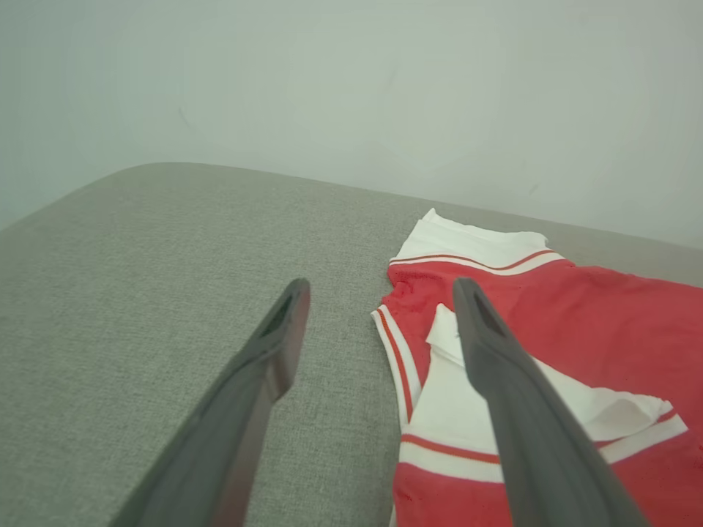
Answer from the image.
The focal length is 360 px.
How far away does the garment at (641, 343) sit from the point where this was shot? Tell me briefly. Depth: 249 mm.
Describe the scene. A red and white piece of clothing with striped trim lies loosely on a flat grey surface. A plain pale wall stands behind it, and two dark gripper fingers reach in from the bottom of the view.
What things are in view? A red and white garment, a grey surface, a pale wall and two dark gripper fingers are in view.
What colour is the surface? The surface is grey.
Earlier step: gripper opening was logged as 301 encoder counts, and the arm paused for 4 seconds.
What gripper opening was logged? The logged gripper opening was 301 encoder counts.
